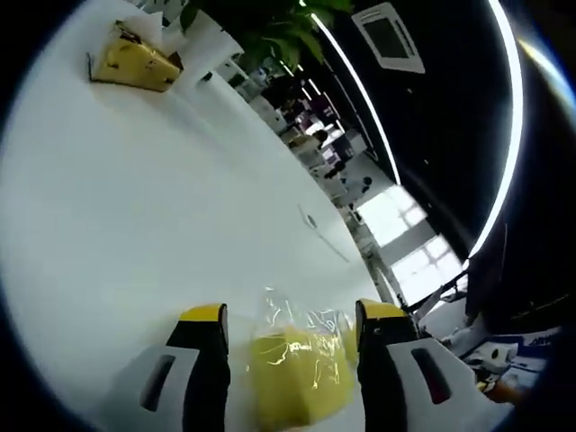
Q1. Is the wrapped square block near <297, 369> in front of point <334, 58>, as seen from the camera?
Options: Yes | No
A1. Yes

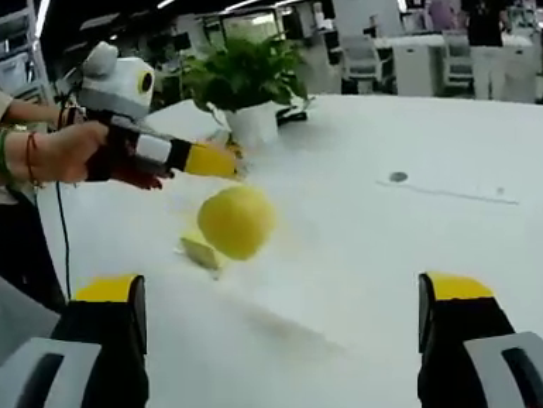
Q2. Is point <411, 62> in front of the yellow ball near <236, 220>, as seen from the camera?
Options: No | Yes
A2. No

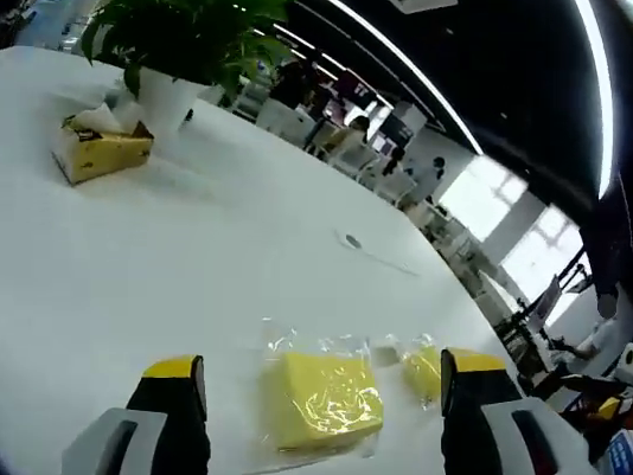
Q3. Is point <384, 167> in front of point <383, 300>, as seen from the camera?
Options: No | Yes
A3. No

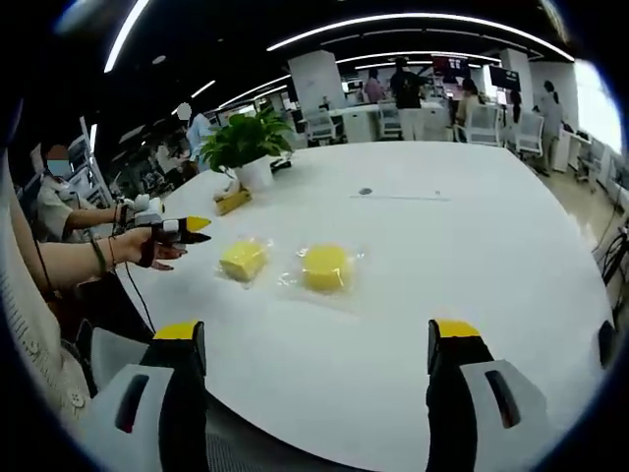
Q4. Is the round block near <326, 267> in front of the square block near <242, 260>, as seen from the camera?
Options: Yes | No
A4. Yes

